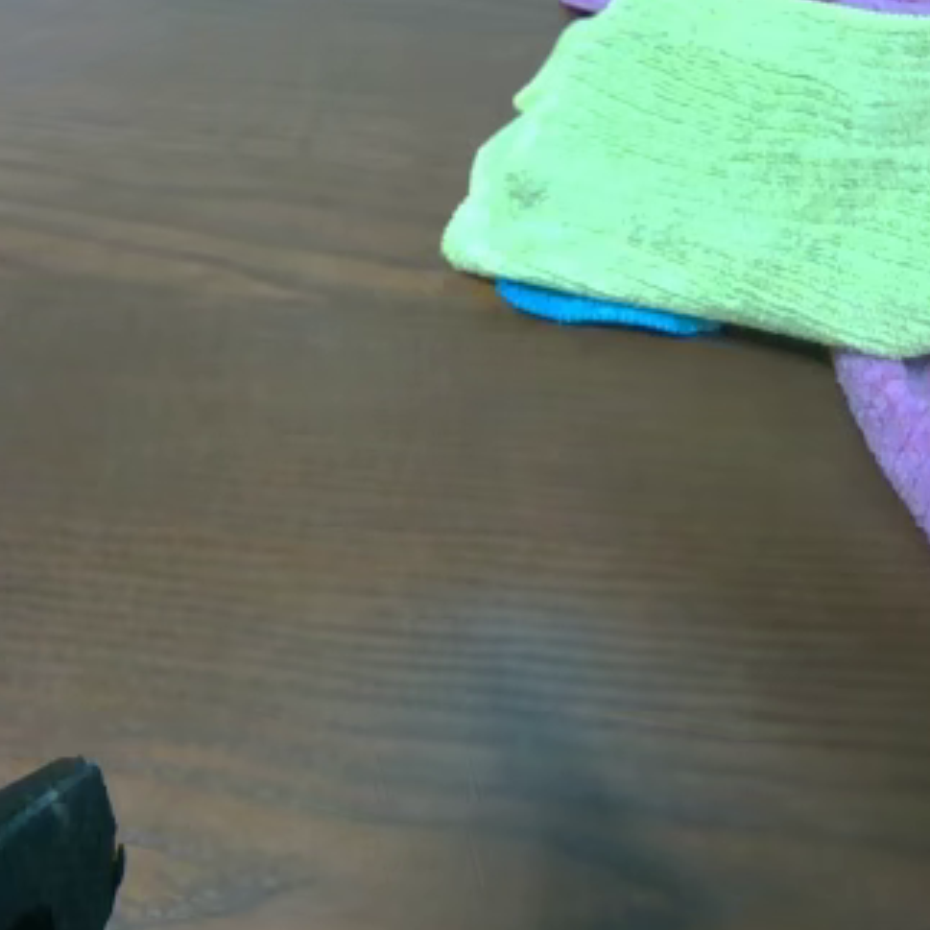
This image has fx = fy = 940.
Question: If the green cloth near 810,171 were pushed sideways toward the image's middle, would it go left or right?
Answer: left

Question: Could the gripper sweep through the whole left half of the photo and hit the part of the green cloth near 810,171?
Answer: no

